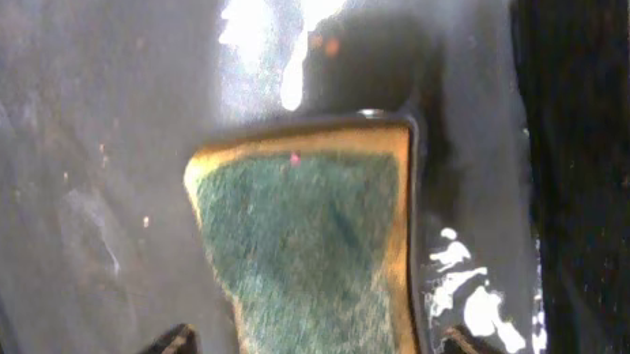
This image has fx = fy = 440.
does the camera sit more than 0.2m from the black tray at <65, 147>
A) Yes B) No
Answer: B)
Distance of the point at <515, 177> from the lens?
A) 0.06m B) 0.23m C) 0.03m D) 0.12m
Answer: D)
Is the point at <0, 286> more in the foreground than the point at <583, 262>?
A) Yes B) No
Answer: B)
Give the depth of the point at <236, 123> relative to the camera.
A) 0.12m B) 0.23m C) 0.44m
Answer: A)
